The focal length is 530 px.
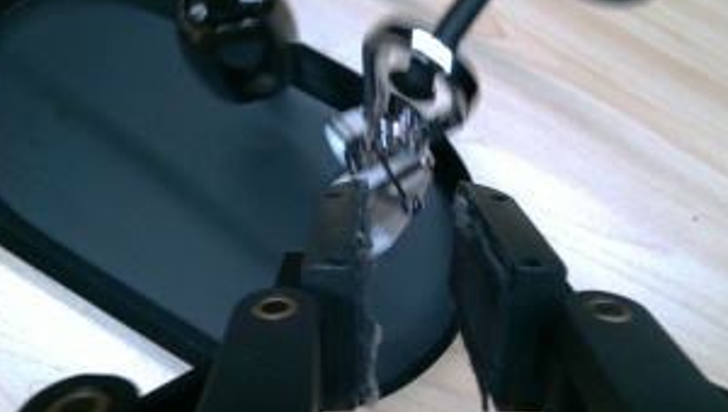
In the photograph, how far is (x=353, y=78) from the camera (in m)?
0.28

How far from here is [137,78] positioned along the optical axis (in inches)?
11.14

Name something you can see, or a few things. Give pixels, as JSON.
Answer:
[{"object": "silver keychain", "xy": [389, 146]}]

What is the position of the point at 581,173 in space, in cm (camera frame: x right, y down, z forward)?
(11.6, -1.7, 28.1)

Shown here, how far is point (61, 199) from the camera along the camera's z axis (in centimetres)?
27.1

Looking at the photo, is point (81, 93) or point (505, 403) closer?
point (505, 403)

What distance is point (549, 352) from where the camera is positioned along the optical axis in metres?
0.07

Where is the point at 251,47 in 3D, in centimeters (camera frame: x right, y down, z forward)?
(-4.1, -5.8, 19.2)

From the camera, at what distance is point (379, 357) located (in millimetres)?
260

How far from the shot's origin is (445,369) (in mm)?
259

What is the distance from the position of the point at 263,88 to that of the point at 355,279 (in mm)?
163

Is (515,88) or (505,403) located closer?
(505,403)

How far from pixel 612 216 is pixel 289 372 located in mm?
257

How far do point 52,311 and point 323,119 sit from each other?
167 millimetres

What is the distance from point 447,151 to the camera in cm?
25.8

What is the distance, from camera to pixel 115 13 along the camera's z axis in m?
0.29

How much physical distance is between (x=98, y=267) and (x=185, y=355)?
0.06 m

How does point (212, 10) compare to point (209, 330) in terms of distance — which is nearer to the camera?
point (212, 10)
